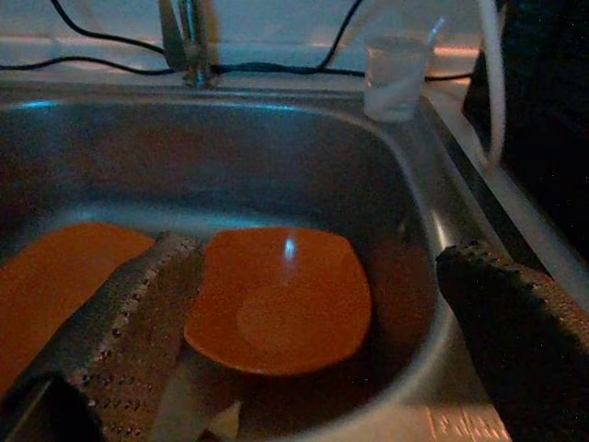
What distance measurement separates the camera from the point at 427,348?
17.2 centimetres

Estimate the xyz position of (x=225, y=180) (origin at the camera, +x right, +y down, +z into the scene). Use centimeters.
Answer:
(-8.9, -4.4, 46.1)

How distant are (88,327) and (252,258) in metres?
0.362

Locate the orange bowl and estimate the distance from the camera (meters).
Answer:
[282,299], 0.398 meters

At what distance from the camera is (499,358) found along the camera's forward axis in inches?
3.09

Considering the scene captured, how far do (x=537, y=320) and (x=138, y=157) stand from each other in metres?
0.460

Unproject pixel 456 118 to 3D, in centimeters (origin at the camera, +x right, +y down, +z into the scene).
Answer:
(16.2, -9.9, 37.3)

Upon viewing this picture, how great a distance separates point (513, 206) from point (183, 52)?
346 mm

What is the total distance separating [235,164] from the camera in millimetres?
447

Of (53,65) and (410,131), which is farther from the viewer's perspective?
(53,65)

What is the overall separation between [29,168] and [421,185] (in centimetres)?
43.5

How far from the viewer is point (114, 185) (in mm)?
471

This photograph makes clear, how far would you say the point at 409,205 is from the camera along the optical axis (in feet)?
0.921

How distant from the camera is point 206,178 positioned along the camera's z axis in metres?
0.460

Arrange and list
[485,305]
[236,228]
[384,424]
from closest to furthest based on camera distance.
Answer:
[485,305]
[384,424]
[236,228]

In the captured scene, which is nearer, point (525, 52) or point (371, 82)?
point (525, 52)

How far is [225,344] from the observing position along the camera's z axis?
34.3cm

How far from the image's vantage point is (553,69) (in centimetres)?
24.1
